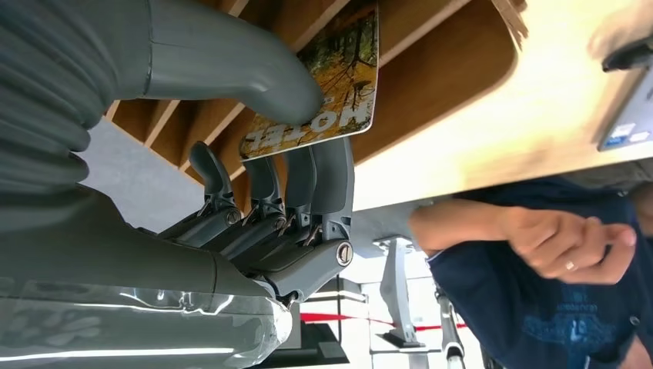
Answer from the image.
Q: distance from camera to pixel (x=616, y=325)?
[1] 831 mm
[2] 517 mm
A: 2
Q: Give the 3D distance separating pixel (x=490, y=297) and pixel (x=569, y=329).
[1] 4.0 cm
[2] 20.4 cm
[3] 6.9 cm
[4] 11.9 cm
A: 4
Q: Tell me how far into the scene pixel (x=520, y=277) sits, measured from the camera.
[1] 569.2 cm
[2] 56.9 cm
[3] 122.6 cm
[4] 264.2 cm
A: 2
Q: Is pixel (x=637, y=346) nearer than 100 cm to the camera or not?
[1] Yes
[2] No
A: 1
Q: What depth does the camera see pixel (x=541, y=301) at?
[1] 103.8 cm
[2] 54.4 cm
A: 2
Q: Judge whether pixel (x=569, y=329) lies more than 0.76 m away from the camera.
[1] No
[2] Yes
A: 1
